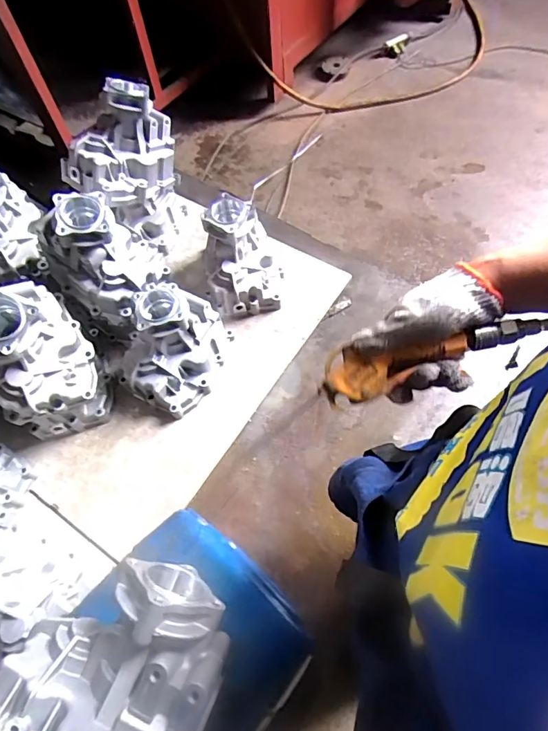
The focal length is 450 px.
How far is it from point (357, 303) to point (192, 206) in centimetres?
51.6

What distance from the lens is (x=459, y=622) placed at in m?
0.180

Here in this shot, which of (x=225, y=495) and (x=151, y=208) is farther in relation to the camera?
(x=151, y=208)

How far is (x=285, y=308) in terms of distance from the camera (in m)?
1.052

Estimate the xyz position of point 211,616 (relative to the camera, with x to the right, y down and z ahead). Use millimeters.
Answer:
(-64, 257, 464)

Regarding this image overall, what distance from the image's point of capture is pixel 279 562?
2.693ft

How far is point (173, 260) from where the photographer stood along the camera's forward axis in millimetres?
1147

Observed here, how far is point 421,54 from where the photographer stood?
2.152 metres

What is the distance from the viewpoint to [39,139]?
5.393 feet

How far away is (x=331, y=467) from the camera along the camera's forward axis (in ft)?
2.990

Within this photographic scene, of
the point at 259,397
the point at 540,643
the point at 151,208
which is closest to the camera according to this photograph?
the point at 540,643

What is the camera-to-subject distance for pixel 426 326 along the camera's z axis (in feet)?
1.285

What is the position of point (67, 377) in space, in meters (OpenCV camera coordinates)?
(-0.382, 0.022, 0.838)

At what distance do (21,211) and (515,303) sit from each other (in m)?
0.974

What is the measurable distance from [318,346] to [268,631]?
595 millimetres

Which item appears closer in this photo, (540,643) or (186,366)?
(540,643)

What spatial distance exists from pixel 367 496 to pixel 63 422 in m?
0.743

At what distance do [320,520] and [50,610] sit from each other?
478mm

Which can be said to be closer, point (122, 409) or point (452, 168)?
point (122, 409)

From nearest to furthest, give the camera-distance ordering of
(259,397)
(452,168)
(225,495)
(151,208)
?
(225,495) < (259,397) < (151,208) < (452,168)

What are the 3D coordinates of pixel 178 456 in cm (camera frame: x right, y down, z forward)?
(-19.1, 18.2, 91.2)

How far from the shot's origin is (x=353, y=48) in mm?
2103

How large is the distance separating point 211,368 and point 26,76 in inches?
47.54
